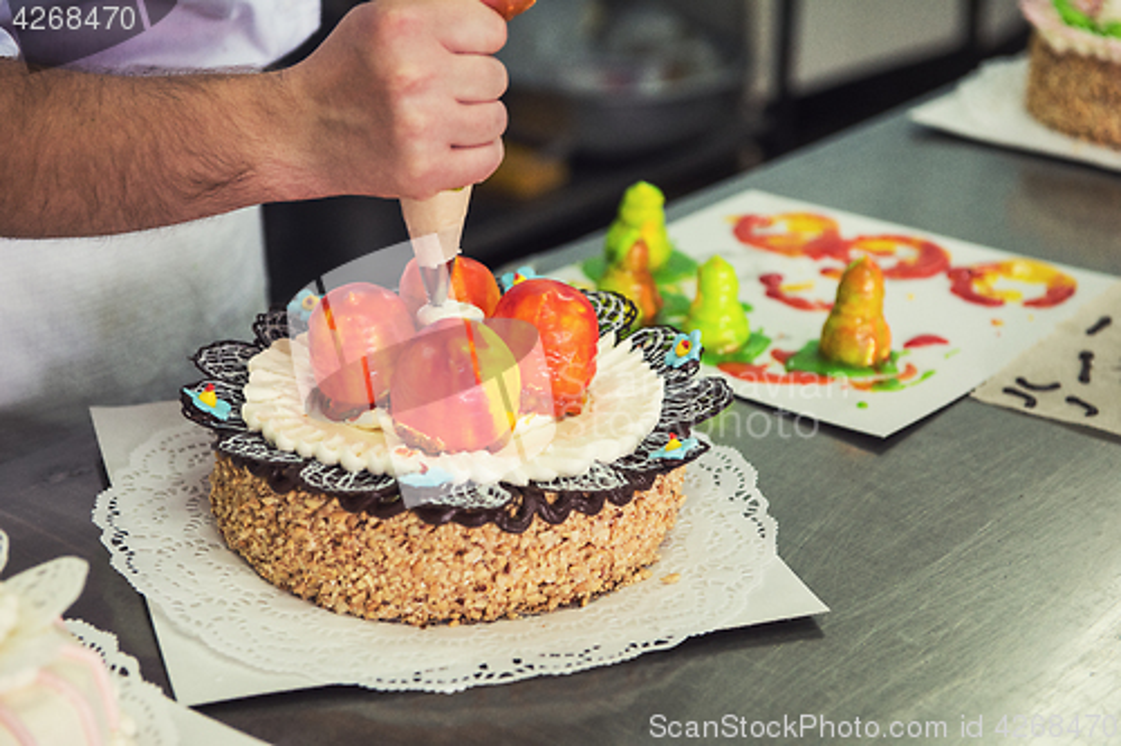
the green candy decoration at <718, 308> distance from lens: 108 centimeters
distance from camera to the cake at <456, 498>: 78 centimeters
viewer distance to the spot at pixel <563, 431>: 83 centimeters
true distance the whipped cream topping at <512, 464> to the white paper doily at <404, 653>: 10 centimeters
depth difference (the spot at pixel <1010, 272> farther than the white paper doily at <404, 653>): 44 centimeters
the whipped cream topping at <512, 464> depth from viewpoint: 79 centimeters
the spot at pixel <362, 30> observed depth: 80 centimeters
